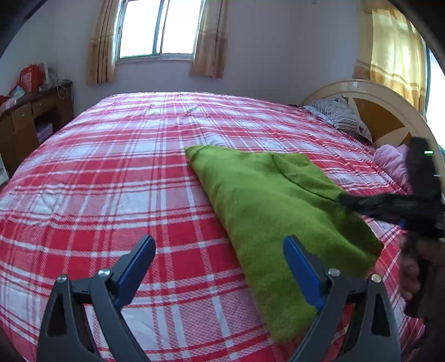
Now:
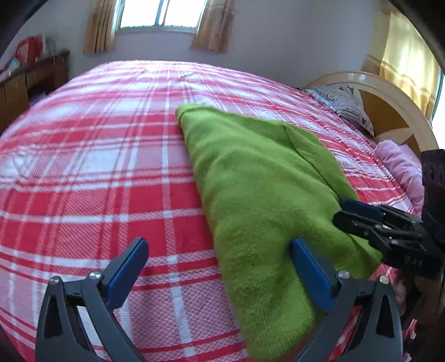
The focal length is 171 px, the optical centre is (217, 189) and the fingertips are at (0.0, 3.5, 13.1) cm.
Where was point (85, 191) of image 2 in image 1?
[126, 229]
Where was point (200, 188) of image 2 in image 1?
[222, 221]
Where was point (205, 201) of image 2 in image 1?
[228, 230]
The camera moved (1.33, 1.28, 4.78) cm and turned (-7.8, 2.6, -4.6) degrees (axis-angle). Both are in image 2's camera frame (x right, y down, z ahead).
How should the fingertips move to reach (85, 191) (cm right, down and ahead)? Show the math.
Same point in image 1: (126, 229)
Lens distortion: too large to triangulate
Estimated depth: about 13.5 cm
Right of the camera: about -13.4 cm
Down from the camera: about 0.2 cm
Offset = (right, down, depth) - fingertips = (-13.4, 0.2, 13.5) - (0.0, 3.5, 13.1) = (-13.4, -3.3, 0.4) cm
Is that point where the fingertips would close? no
